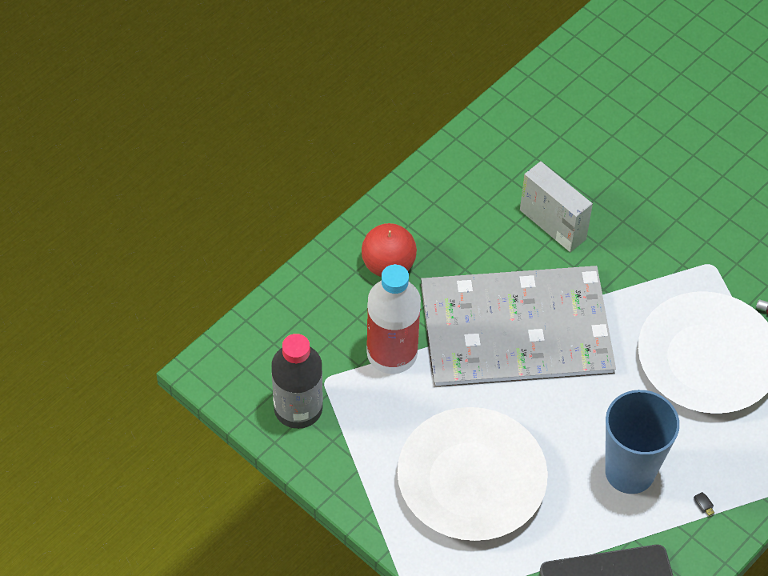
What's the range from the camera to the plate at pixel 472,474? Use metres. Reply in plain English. In this image, the depth of the plate at pixel 472,474 is roughly 2.2 metres.
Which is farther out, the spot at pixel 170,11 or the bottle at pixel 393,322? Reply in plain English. Looking at the spot at pixel 170,11 and the bottle at pixel 393,322, the one further back is the spot at pixel 170,11.
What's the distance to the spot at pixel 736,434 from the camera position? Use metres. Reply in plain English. The spot at pixel 736,434 has a depth from the camera of 2.3 metres.
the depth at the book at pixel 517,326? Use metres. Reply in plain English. From the lens, the book at pixel 517,326 is about 2.3 metres away.
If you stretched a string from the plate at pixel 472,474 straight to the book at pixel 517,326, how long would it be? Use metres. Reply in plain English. The estimated distance from the book at pixel 517,326 to the plate at pixel 472,474 is 0.2 metres.
